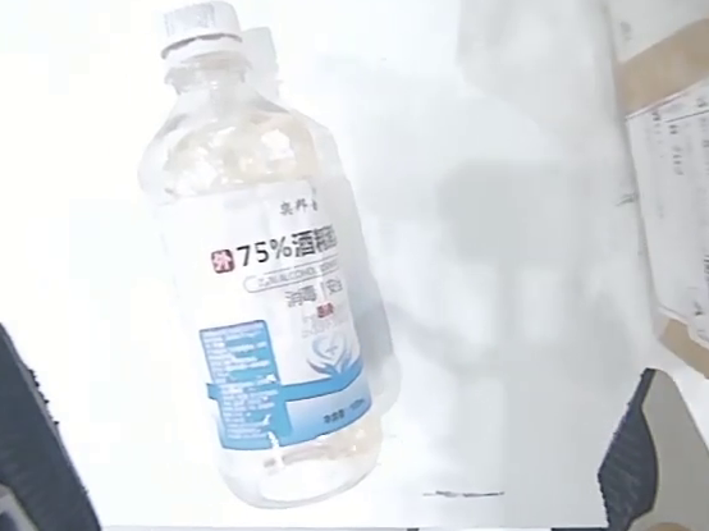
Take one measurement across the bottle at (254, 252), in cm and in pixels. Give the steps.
Actual span ≈ 17.7 cm
Edges: (204, 4), (305, 502)
Span in the image = √((305 - 204)² + (502 - 4)²) = 508 px
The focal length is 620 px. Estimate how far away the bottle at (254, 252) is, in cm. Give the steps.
Depth = focal length · actual span / span in the image = 620 · 17.7 / 508 = 21.6 cm
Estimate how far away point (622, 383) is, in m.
0.26
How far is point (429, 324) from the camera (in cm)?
26.8
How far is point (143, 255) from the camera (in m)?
0.28
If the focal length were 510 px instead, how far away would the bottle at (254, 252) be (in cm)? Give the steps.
Depth = focal length · actual span / span in the image = 510 · 17.7 / 508 = 17.8 cm
